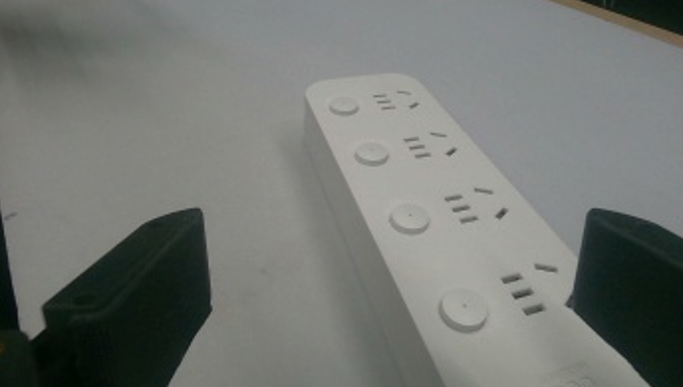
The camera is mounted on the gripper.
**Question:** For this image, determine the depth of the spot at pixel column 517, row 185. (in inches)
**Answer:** 9.1

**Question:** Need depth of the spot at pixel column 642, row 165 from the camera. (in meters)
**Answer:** 0.250

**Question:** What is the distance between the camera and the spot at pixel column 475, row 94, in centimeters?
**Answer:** 30.7

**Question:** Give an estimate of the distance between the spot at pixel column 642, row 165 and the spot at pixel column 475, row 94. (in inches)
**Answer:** 4.4

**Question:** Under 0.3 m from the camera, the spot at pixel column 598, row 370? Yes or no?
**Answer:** yes

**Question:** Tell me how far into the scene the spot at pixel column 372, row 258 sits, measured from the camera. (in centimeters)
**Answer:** 16.1

